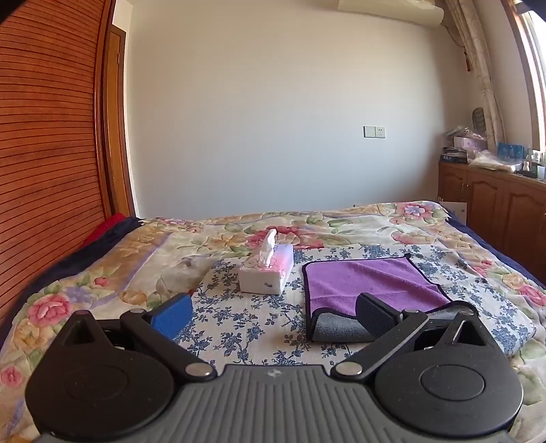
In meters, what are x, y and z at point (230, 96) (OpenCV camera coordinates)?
(-0.319, -0.995, 1.597)

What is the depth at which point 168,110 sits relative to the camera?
1.627m

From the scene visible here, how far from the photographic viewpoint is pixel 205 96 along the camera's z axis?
159.7cm

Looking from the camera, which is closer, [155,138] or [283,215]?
[283,215]

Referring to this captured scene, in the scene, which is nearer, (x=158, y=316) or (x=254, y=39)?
(x=158, y=316)

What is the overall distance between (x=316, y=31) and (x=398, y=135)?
1.007 meters

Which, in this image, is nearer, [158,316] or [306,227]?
[158,316]

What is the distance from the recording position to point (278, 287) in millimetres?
496

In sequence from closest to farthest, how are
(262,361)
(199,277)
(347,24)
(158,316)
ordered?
(158,316) < (262,361) < (199,277) < (347,24)

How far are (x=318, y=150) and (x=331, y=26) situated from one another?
1.026m

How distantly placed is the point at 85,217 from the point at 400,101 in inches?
80.98

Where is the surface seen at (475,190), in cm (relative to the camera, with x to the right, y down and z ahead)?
(130.9, -30.1, 126.8)

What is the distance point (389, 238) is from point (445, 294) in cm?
40.4

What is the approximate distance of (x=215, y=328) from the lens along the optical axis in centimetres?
40.5

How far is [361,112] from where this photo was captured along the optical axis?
1.607 m

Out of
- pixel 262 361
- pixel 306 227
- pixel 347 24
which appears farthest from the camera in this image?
pixel 347 24

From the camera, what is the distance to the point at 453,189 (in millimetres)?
1532

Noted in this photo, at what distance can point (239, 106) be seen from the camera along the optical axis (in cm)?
162.5

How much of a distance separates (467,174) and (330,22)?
148.4 centimetres

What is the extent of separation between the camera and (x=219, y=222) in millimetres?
1096

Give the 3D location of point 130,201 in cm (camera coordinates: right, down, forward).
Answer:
(-116.2, -27.7, 178.8)

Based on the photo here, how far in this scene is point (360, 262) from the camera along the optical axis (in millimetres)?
607

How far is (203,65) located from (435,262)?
6.187 ft
